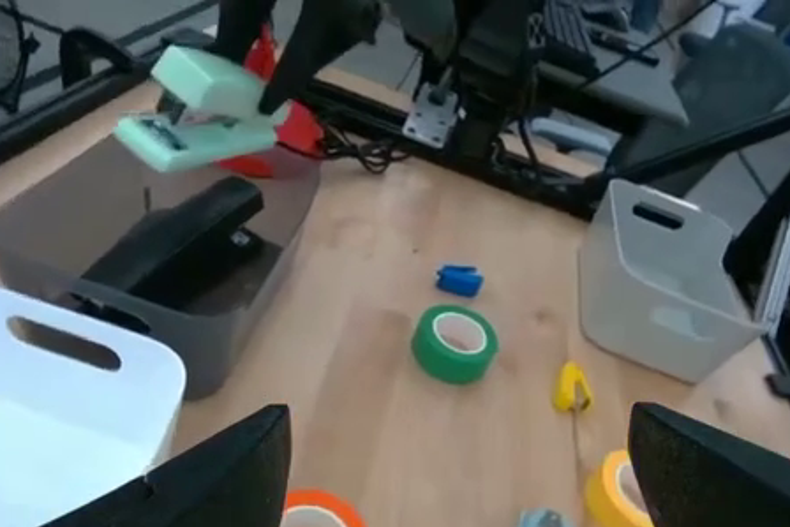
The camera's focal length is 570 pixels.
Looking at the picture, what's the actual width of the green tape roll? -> 5.9 centimeters
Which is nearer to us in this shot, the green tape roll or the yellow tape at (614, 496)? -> the yellow tape
